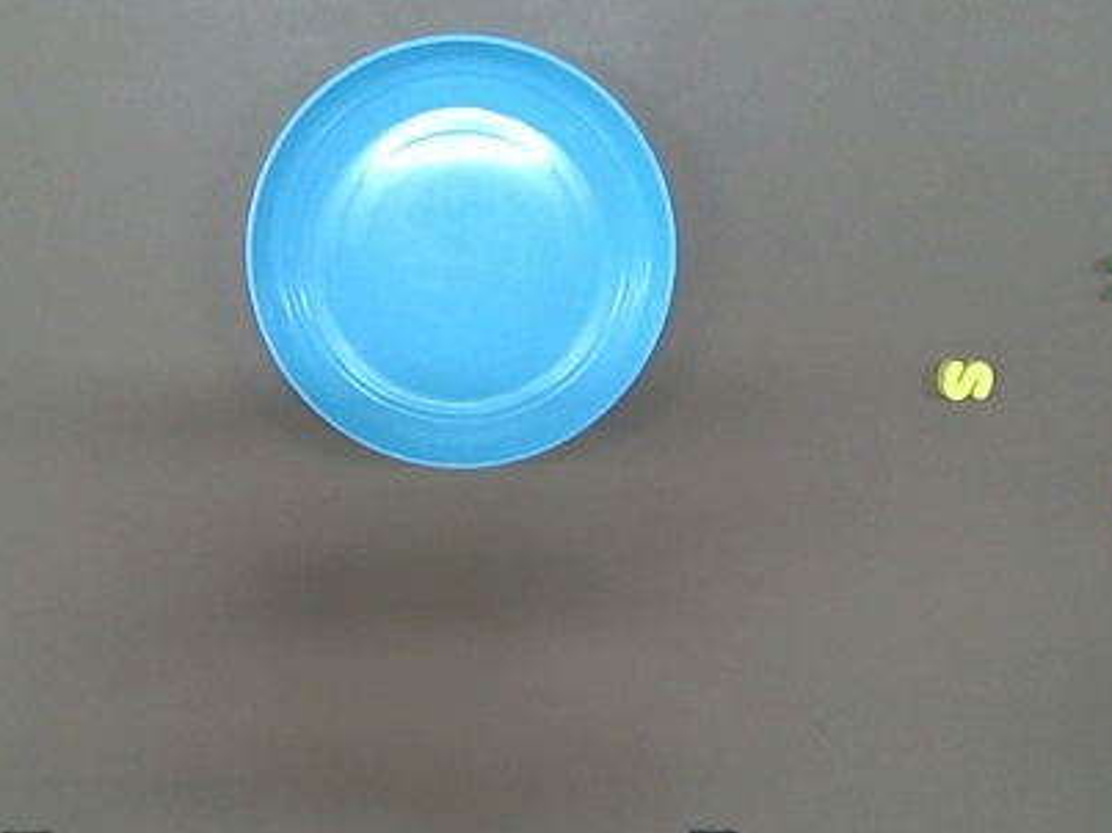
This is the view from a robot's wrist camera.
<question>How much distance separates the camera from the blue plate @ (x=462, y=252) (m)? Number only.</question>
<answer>0.510</answer>
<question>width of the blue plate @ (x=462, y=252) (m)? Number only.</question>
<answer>0.198</answer>
